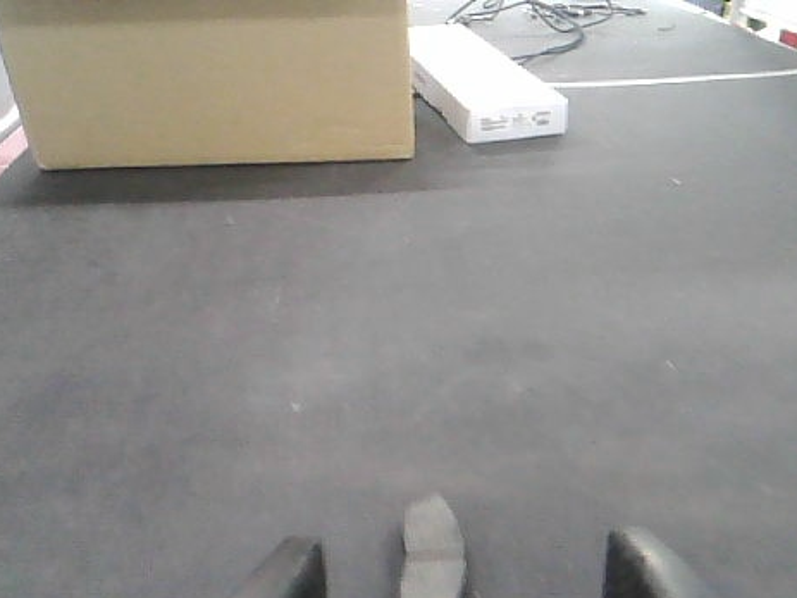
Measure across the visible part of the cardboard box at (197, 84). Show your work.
Real size ~ 45.3 cm
Opposite edges: (12, 84), (408, 84)
Apparent size = 408 - 12 = 396 px
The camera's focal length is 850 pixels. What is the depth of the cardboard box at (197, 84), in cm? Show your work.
Distance from the camera = focal length * real size / apparent size = 850 * 45.3 / 396 = 97.2 cm
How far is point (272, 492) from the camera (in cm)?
52.3
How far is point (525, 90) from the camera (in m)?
1.179
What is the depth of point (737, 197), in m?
0.953
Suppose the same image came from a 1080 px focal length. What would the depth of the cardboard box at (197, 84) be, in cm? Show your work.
Distance from the camera = focal length * real size / apparent size = 1080 * 45.3 / 396 = 123.5 cm
